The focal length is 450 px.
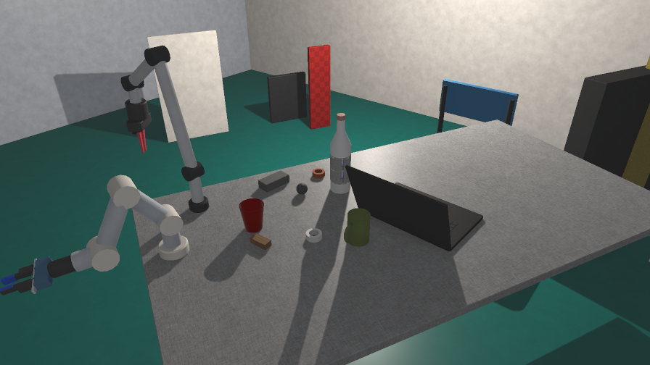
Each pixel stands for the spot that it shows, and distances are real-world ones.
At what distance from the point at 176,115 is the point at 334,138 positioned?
534mm

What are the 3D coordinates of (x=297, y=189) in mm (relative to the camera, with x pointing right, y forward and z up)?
(-100, 1655, -25)

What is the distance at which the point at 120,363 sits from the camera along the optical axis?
1928 mm

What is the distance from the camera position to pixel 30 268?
1.161 m

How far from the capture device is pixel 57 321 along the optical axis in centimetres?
213.3

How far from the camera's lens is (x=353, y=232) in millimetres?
1384

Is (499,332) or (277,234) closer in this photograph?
(277,234)

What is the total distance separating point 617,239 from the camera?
1429mm

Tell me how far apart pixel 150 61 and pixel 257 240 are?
63.8 centimetres

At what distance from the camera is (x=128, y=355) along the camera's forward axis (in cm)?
196.3

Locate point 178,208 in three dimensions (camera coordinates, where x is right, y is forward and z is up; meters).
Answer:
(-0.521, 1.599, -0.094)

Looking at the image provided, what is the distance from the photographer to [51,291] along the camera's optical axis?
230.5cm

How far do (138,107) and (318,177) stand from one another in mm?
702

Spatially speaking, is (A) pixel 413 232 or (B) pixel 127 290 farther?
(B) pixel 127 290

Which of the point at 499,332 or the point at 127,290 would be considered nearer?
the point at 499,332

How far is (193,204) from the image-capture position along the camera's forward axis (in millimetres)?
1559

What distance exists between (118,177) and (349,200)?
2.553 ft
